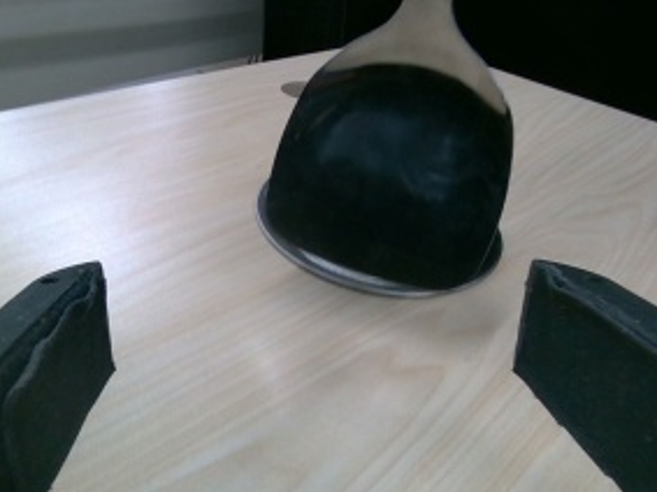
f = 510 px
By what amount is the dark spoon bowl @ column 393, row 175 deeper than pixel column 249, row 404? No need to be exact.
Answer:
approximately 31 millimetres
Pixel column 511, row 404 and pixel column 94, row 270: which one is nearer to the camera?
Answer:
pixel column 94, row 270
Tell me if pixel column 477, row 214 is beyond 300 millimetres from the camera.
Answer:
no
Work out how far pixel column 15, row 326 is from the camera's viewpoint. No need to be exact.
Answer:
approximately 66 millimetres
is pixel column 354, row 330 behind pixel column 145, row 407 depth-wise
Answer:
yes
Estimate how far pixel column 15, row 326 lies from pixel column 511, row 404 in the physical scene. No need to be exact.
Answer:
approximately 200 millimetres
